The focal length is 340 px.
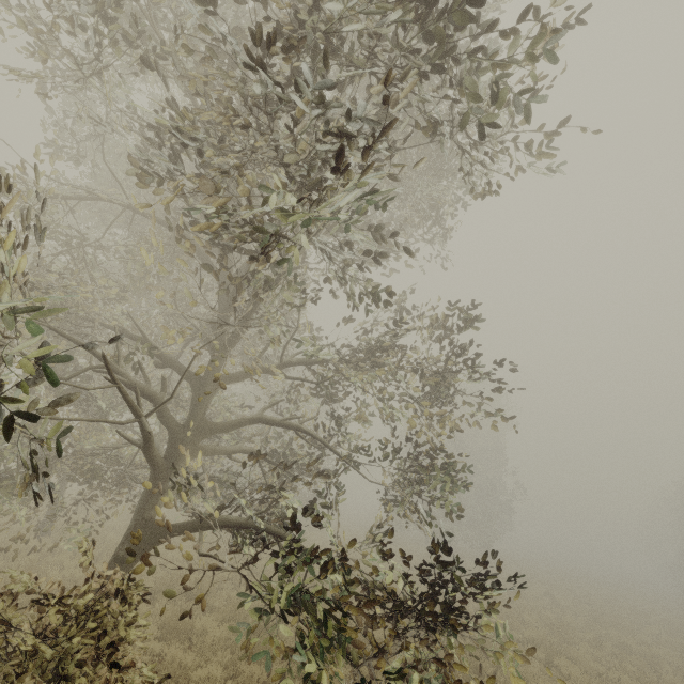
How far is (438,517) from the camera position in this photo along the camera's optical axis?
30.2 m

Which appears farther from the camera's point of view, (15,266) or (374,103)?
(374,103)

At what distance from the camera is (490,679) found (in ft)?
13.6

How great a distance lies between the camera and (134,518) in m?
6.30

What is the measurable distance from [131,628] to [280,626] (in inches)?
75.4

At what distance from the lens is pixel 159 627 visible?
26.0 feet

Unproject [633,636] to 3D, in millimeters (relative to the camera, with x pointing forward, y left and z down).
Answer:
(15906, -13545, 13694)

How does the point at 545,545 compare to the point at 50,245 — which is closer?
the point at 50,245

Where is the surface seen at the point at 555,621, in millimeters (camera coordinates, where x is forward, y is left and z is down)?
(14961, -9327, 12226)

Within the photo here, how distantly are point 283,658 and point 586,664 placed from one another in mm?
12393

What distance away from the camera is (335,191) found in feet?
9.13

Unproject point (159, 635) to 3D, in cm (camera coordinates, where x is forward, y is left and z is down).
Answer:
(756, 403, 648)

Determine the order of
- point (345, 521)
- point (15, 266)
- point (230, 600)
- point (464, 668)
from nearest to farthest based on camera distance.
1. point (15, 266)
2. point (464, 668)
3. point (230, 600)
4. point (345, 521)

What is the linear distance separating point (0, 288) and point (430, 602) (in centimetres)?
584

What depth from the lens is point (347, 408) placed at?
866 cm

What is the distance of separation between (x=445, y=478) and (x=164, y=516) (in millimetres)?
5256

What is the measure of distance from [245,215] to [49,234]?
8.59m

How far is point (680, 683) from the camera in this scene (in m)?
11.2

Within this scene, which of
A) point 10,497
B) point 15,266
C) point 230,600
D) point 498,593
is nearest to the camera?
point 15,266

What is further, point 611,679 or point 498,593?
point 611,679
